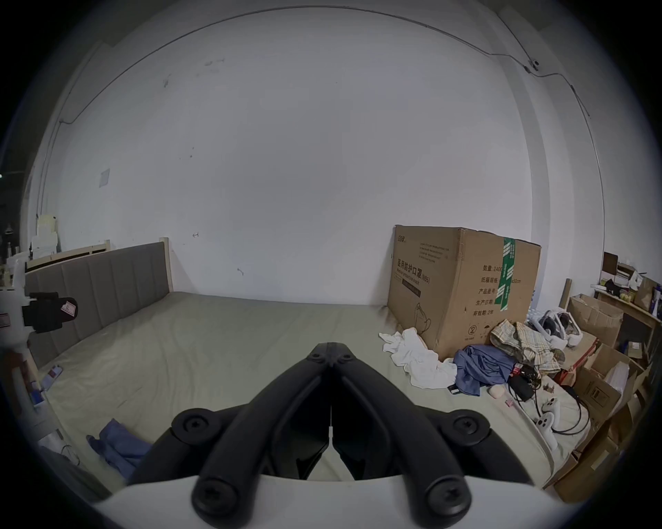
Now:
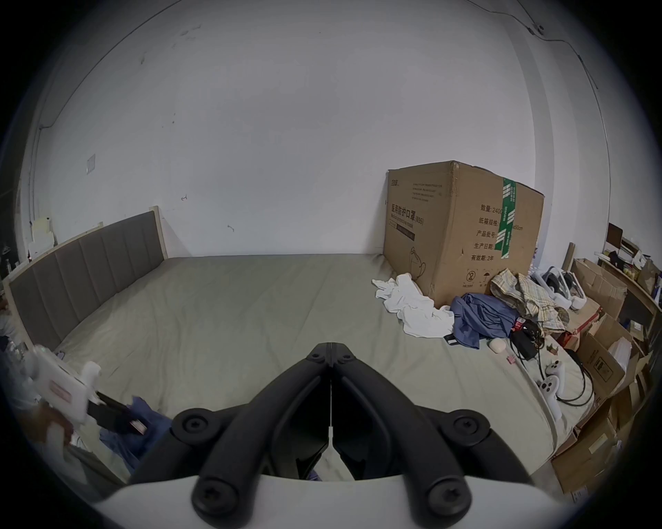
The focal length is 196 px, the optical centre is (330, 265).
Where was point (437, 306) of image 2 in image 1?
[441, 359]
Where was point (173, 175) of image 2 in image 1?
[187, 210]
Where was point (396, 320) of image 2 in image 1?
[403, 373]
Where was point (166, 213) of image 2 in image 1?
[176, 246]
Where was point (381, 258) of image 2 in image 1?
[386, 310]
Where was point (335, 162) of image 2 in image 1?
[346, 216]
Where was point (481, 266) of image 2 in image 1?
[482, 320]
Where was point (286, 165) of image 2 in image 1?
[299, 216]
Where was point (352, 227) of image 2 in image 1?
[359, 279]
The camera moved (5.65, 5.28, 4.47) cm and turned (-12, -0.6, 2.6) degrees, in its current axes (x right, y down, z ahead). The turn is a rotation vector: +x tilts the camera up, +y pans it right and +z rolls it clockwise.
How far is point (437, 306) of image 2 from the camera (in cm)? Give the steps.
Match in image 1: (441, 359)
Lens distortion: too large to triangulate
Depth ≈ 60.3 cm
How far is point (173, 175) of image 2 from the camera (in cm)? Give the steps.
Match in image 1: (187, 210)
Lens distortion: too large to triangulate
Depth ≈ 91.5 cm
